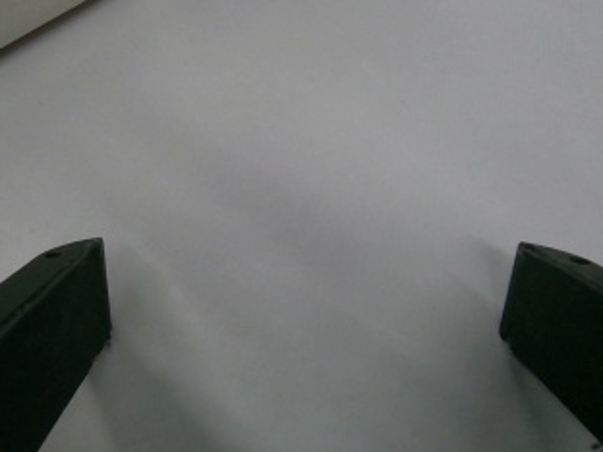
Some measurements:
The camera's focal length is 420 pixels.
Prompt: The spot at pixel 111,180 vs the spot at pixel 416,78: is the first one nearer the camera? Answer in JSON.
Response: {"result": true}

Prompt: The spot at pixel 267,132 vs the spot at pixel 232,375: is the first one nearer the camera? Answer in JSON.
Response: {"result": false}

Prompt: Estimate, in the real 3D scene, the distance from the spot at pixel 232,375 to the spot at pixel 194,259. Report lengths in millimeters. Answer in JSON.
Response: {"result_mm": 27}

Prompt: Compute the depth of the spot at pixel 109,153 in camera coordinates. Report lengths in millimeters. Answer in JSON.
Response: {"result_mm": 107}

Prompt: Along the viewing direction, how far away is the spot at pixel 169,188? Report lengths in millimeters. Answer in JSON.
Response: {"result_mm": 103}

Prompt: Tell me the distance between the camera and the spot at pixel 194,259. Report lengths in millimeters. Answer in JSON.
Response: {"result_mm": 95}

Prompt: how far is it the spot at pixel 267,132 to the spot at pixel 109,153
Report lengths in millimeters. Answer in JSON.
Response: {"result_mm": 43}

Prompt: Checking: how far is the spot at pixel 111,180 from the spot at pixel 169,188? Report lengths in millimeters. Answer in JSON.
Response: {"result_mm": 15}

